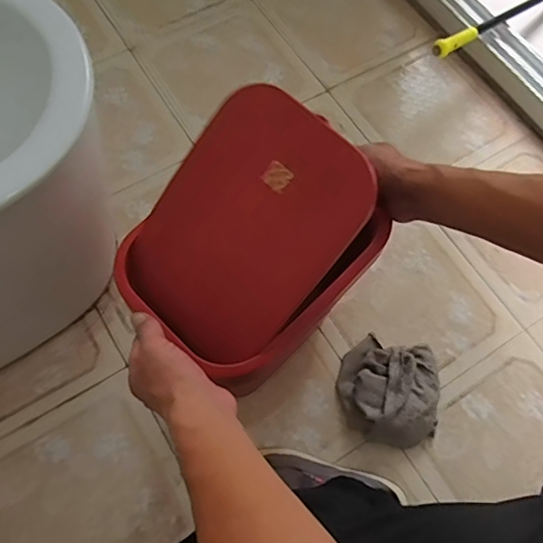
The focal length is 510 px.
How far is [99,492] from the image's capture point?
0.76 m

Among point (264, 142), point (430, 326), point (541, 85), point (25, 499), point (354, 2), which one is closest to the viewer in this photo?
point (264, 142)

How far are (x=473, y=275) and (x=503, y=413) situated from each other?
0.785 ft

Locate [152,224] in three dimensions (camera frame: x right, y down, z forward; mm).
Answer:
(-124, -50, 535)

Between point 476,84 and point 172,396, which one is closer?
point 172,396

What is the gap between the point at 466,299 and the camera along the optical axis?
35.39 inches

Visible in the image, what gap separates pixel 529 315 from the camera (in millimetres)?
890

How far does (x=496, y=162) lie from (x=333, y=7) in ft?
1.63

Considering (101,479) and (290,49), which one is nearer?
(101,479)

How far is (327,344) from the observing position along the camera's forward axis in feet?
2.81

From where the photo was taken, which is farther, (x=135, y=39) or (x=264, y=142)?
(x=135, y=39)

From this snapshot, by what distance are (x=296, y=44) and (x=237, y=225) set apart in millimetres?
724

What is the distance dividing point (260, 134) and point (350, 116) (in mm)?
590

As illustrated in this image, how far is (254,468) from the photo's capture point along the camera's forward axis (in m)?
0.34

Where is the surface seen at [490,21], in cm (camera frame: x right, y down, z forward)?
(45.0, -51.3, 104.9)

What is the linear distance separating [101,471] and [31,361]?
0.703ft

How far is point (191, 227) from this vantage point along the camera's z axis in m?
0.53

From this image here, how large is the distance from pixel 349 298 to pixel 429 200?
1.232ft

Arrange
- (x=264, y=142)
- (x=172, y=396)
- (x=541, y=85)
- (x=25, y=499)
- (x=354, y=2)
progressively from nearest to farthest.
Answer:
1. (x=172, y=396)
2. (x=264, y=142)
3. (x=25, y=499)
4. (x=541, y=85)
5. (x=354, y=2)

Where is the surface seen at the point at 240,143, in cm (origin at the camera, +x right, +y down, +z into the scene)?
(-3.1, -12.8, 51.2)

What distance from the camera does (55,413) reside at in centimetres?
79.7

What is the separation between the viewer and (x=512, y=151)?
1.01 meters

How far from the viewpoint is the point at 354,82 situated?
1.07m
